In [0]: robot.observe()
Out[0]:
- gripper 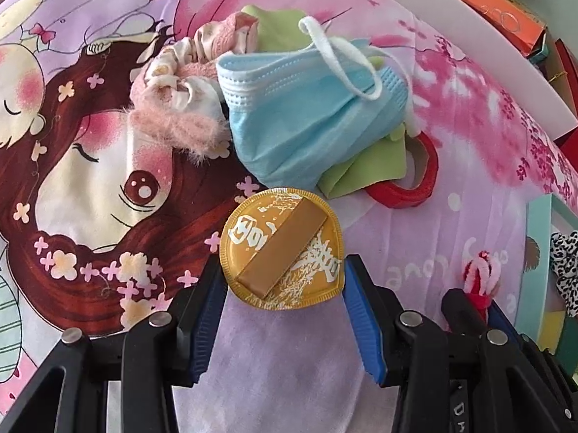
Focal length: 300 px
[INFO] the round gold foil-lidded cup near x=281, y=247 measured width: 5 cm.
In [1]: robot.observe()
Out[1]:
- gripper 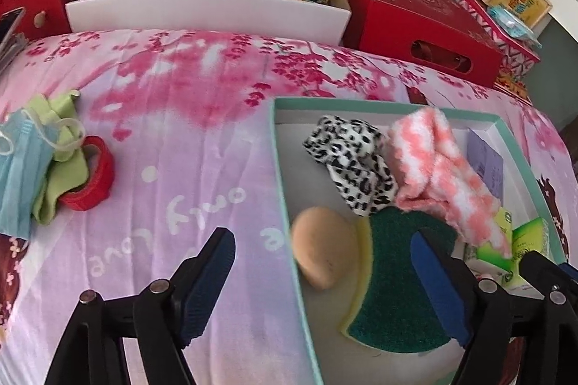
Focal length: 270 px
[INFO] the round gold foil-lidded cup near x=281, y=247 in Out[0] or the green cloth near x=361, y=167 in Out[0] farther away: The green cloth.
